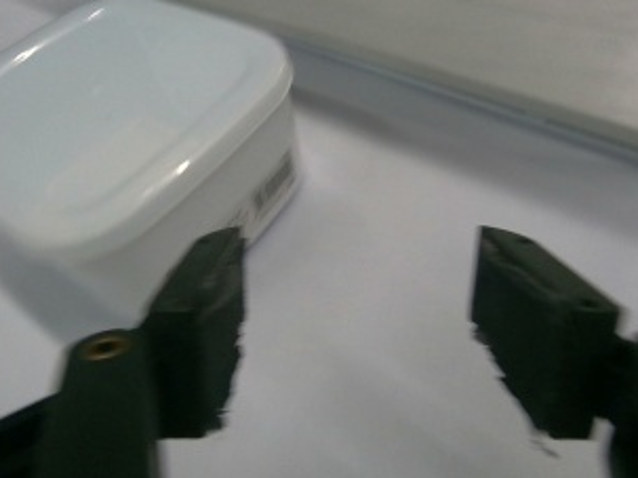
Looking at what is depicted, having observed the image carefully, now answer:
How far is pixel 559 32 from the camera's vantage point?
22.9 cm

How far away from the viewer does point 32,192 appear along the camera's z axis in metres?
0.14

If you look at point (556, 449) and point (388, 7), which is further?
point (388, 7)

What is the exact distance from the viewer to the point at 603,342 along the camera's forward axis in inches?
2.70

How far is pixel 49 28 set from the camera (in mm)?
197

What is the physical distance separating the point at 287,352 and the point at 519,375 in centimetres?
10.1

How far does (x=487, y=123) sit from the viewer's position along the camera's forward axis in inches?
8.68

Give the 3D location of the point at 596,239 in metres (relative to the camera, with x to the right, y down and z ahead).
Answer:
(0.109, 0.000, 0.178)

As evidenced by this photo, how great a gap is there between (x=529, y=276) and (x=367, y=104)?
180mm

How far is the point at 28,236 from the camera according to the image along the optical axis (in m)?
0.13

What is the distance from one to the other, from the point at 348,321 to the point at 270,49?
10.4 cm

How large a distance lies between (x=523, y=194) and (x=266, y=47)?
0.12 metres

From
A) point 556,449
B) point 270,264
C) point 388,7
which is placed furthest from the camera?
point 388,7

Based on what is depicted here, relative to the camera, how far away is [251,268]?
7.56 inches

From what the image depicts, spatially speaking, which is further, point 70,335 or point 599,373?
point 70,335

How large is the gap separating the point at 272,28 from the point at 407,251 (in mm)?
175

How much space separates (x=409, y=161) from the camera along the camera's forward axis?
21.4cm

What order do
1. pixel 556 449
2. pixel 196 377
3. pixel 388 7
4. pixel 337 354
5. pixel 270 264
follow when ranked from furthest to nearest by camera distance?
pixel 388 7 → pixel 270 264 → pixel 337 354 → pixel 556 449 → pixel 196 377

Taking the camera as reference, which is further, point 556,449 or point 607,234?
point 607,234

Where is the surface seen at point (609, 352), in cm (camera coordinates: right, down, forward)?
(4.4, 1.7, 6.9)

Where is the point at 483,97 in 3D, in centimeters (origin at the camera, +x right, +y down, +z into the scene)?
(7.9, -6.8, 21.9)

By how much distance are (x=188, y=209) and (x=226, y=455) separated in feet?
0.27

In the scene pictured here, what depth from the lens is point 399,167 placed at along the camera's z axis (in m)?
0.21
